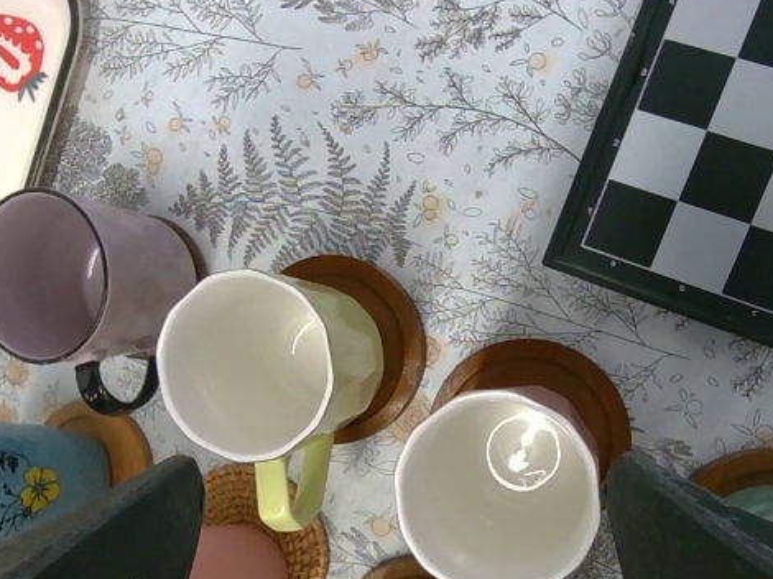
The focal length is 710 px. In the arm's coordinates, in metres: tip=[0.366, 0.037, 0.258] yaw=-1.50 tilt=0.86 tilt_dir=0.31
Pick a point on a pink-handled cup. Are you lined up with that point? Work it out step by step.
Pink-handled cup: pixel (499, 492)
Where the gripper would land if lowered vertically: (515, 401)
Error right in the image ≈ -0.009 m
Error up in the image ≈ -0.046 m
Image right, in the arm's axes = (cos(yaw), sin(yaw)) = (cos(-1.50), sin(-1.50)) = (0.071, -0.997)
Image up, in the arm's axes = (-sin(yaw), cos(yaw)) = (0.997, 0.071)
Move = error right · image right + error up · image up = -0.009 · (0.071, -0.997) + (-0.046) · (0.997, 0.071) = (-0.047, 0.006) m
New position = tip + move = (0.366, 0.037) + (-0.047, 0.006) = (0.319, 0.043) m
Length of the move = √((-0.047)² + 0.006²) = 0.047 m
Lined up (within 0.02 m)? 0.047 ≥ 0.02, so no
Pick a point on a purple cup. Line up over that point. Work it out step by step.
Purple cup: pixel (60, 275)
Where the gripper would land if lowered vertically: (515, 401)
Error right in the image ≈ -0.277 m
Error up in the image ≈ 0.070 m
Image right, in the arm's axes = (cos(yaw), sin(yaw)) = (cos(-1.50), sin(-1.50)) = (0.071, -0.997)
Image up, in the arm's axes = (-sin(yaw), cos(yaw)) = (0.997, 0.071)
Move = error right · image right + error up · image up = -0.277 · (0.071, -0.997) + 0.070 · (0.997, 0.071) = (0.050, 0.281) m
New position = tip + move = (0.366, 0.037) + (0.050, 0.281) = (0.416, 0.318) m
Length of the move = √(0.050² + 0.281²) = 0.285 m
Already lined up (within 0.02 m)? 0.285 ≥ 0.02, so no
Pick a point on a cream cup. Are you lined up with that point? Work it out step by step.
Cream cup: pixel (257, 365)
Where the gripper would land if lowered vertically: (515, 401)
Error right in the image ≈ -0.129 m
Error up in the image ≈ 0.016 m
Image right, in the arm's axes = (cos(yaw), sin(yaw)) = (cos(-1.50), sin(-1.50)) = (0.071, -0.997)
Image up, in the arm's axes = (-sin(yaw), cos(yaw)) = (0.997, 0.071)
Move = error right · image right + error up · image up = -0.129 · (0.071, -0.997) + 0.016 · (0.997, 0.071) = (0.007, 0.130) m
New position = tip + move = (0.366, 0.037) + (0.007, 0.130) = (0.373, 0.167) m
Length of the move = √(0.007² + 0.130²) = 0.130 m
Lined up (within 0.02 m)? 0.130 ≥ 0.02, so no
